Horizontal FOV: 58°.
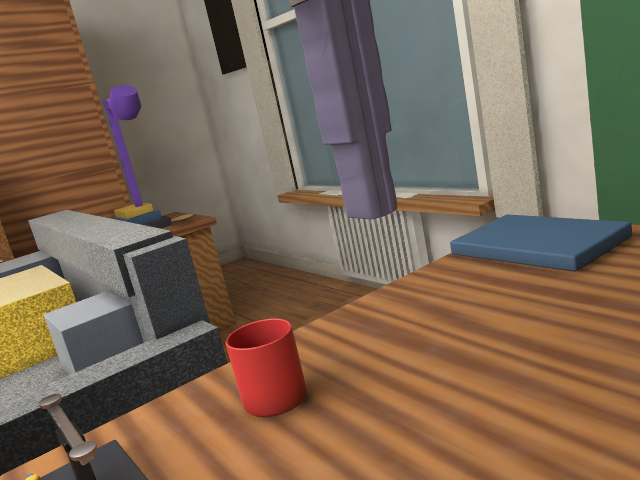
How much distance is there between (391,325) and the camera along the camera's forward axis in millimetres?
940

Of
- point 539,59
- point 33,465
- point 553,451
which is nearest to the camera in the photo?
point 553,451

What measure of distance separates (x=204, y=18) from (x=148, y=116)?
78.1 centimetres

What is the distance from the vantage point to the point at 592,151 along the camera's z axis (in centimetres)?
205.9

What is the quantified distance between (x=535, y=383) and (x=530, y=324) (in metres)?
0.162

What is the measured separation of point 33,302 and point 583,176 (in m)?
1.955

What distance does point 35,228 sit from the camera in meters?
2.505

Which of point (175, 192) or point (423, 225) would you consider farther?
point (175, 192)

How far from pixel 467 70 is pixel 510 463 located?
199.4cm

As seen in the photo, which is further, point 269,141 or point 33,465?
point 269,141

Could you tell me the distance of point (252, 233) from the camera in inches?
173.26

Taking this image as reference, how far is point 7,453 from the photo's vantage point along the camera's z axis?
4.221 feet

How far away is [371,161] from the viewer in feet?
1.021

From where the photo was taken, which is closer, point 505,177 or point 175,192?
point 505,177

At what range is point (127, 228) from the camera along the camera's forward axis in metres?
1.835

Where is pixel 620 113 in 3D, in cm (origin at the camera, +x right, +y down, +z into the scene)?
(101.2, -42.6, 193.9)

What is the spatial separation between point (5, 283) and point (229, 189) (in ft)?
8.147

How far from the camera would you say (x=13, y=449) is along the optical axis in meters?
1.293

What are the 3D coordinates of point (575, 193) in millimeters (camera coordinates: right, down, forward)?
(961, -175, 2163)

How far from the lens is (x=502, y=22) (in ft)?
6.779

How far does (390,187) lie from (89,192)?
3043 mm

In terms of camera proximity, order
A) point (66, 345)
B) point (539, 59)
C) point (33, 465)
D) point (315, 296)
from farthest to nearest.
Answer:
point (315, 296) > point (539, 59) > point (66, 345) > point (33, 465)

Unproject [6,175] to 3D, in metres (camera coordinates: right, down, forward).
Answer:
(-1.548, -0.318, 2.841)
